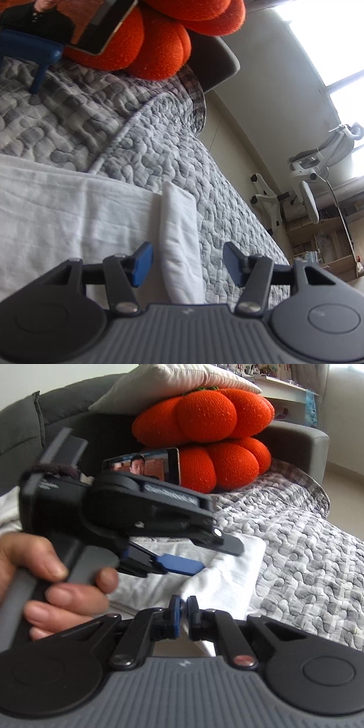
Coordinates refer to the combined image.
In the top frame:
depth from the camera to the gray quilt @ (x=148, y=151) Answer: approx. 8.9 in
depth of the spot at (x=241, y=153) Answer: approx. 77.8 in
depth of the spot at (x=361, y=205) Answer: approx. 76.1 in
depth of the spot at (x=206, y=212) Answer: approx. 10.9 in
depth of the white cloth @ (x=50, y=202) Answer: approx. 5.2 in
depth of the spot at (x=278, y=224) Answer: approx. 73.7 in
